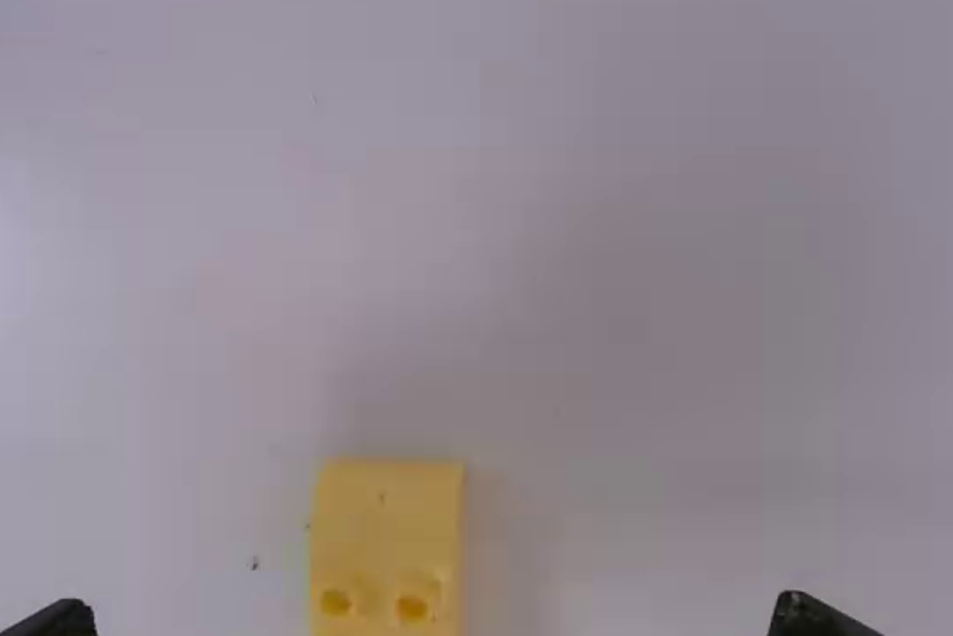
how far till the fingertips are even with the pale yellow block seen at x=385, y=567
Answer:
Around 0.036 meters forward.
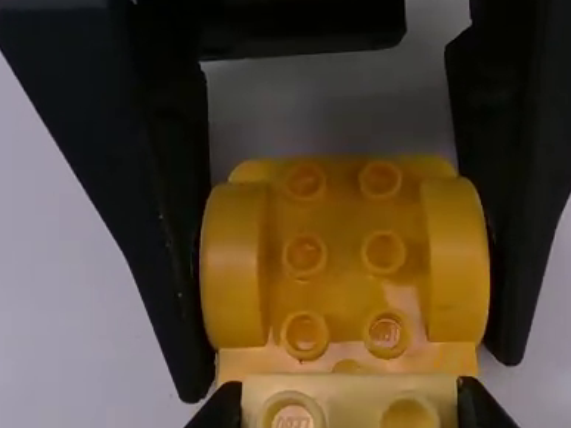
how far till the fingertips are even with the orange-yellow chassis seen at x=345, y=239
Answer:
Around 0.025 meters forward.
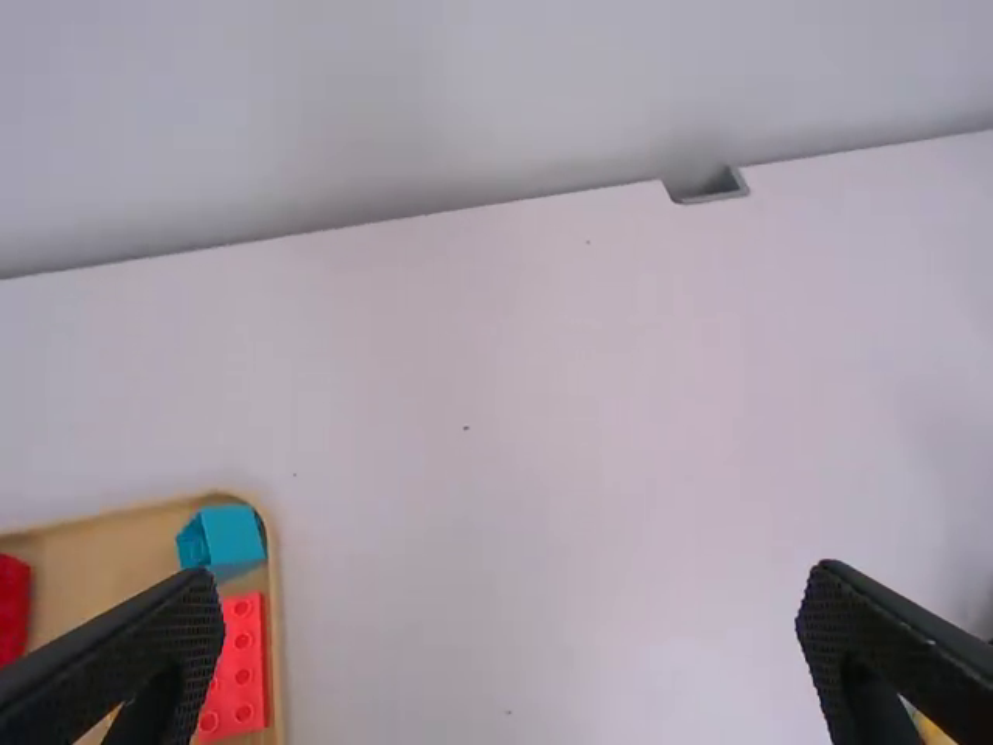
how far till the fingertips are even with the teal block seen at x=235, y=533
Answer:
Around 0.179 meters forward.
